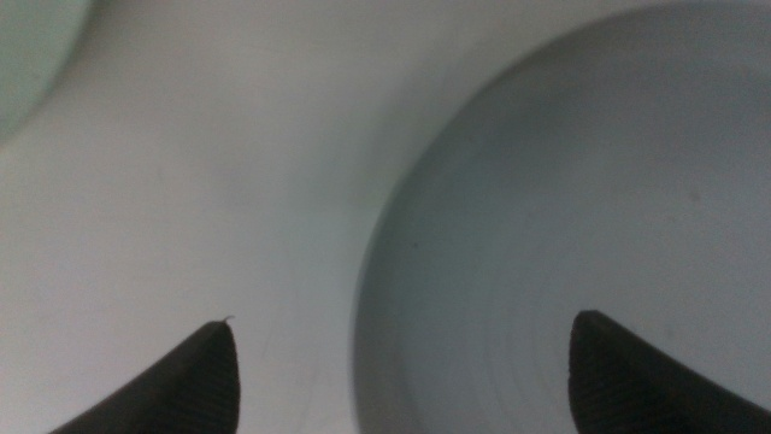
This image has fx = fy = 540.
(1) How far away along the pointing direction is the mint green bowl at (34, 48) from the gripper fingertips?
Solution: 0.05 metres.
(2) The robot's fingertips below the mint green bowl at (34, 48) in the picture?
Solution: Yes.
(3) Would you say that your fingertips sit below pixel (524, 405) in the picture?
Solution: No.
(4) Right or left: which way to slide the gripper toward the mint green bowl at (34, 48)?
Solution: Left.
